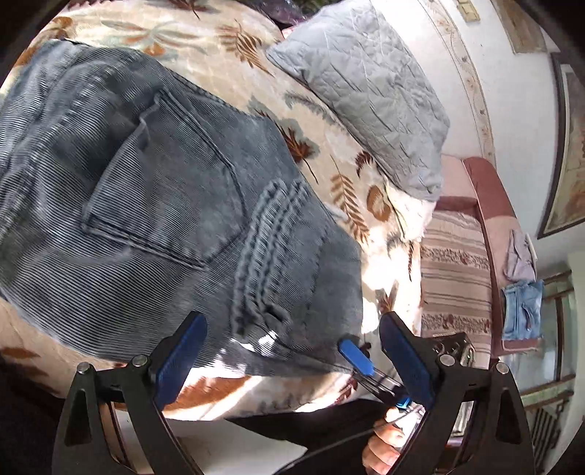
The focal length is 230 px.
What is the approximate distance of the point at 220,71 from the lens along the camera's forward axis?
0.214 metres

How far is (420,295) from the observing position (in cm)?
58.8

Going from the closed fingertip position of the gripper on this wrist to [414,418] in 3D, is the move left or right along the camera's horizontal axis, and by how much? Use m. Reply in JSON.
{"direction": "right", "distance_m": 0.130}

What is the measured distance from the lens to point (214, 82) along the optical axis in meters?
0.204

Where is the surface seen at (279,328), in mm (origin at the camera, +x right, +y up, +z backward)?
(-11, -66, -184)

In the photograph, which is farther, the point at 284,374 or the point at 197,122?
the point at 284,374

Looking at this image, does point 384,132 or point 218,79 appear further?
point 384,132

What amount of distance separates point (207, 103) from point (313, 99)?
1.107 ft

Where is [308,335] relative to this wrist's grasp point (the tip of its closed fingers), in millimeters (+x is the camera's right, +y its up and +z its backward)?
(17, -49, -83)

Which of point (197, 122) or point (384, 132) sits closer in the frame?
point (197, 122)

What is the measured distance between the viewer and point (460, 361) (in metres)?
0.171

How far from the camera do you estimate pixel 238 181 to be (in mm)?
191

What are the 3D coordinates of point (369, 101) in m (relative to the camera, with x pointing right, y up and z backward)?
(0.174, 0.338, -0.398)

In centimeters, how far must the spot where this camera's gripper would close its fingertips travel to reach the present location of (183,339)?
6.7

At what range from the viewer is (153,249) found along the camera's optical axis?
114mm

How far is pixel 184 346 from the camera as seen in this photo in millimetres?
81

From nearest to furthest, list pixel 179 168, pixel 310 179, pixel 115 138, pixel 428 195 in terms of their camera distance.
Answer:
pixel 115 138
pixel 179 168
pixel 310 179
pixel 428 195

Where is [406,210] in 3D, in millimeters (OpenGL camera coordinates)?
(340, 123, -597)

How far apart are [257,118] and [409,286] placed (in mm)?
580

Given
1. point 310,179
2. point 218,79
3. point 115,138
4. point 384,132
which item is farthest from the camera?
point 384,132

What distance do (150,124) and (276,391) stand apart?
0.259 metres

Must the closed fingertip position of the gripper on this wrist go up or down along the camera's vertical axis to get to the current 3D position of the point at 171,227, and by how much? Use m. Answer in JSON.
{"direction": "up", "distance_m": 0.050}

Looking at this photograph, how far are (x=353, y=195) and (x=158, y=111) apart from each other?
37.6 cm

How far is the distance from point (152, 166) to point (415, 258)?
0.769 meters

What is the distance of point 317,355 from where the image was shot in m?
0.212

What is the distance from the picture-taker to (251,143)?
20.1cm

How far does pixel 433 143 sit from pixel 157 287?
0.742 m
